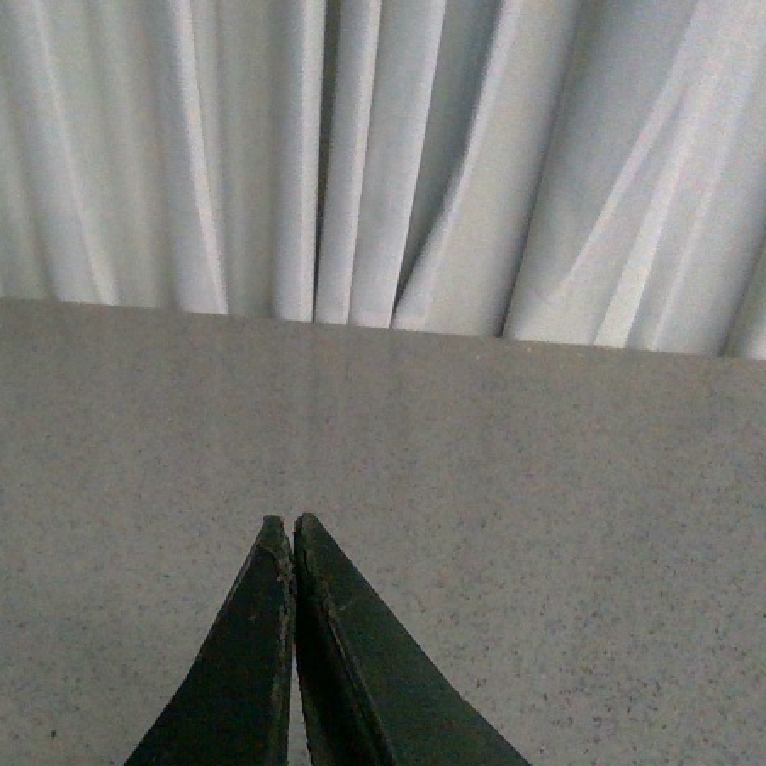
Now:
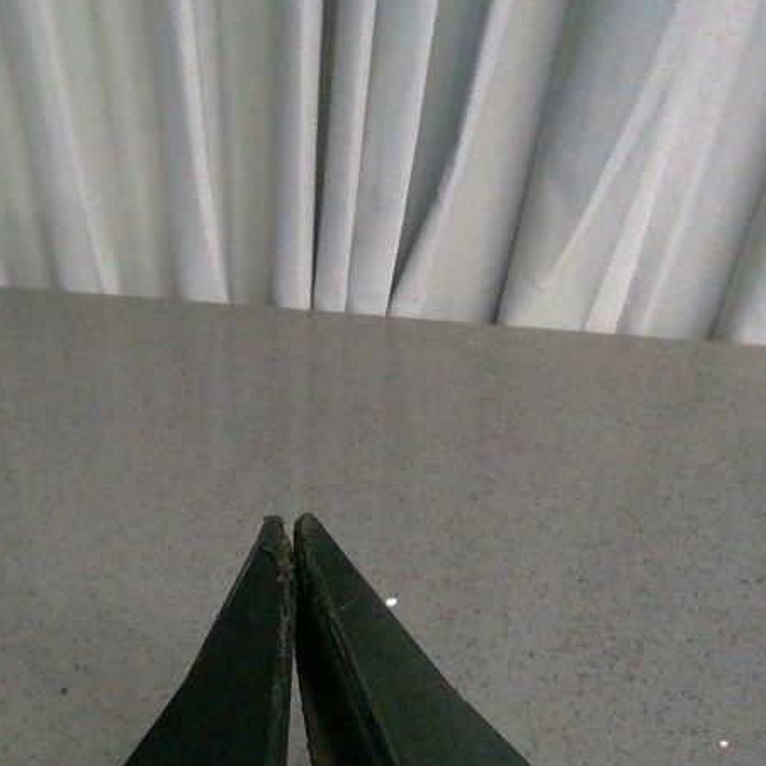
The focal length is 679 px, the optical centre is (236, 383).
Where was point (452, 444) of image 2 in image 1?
[459, 465]
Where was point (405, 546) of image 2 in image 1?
[410, 576]
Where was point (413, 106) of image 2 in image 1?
[419, 114]
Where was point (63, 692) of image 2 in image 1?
[52, 735]
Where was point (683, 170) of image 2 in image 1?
[698, 182]
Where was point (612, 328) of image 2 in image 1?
[622, 343]
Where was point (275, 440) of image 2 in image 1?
[276, 461]
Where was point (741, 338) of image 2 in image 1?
[755, 354]
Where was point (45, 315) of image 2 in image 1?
[39, 326]
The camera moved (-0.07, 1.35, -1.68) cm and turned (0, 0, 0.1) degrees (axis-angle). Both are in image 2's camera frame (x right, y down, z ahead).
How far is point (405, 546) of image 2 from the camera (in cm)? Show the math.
Match in image 1: (410, 576)
Lens distortion: small
Without the rotation = (410, 576) rotated by (0, 0, -0.1) degrees = (410, 576)
Parallax in y = 576 − 546 = 30 px
Pixels from centre = 576 − 383 = 193 px
Depth = (focal length × move down − pixels from centre × move ahead) / parallax = (679 × 1.35 − 193 × (-1.68)) / 30 = (916.65 − (-324.24)) / 30 = 1240.89 / 30 = 41.4 cm
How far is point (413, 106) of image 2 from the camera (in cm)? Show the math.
Match in image 1: (419, 114)
Lens distortion: small
Without the rotation = (419, 114) rotated by (0, 0, -0.1) degrees = (419, 114)
Parallax in y = 114 − 106 = 8 px, too small to triangulate
Depth ≈ 53.4 cm
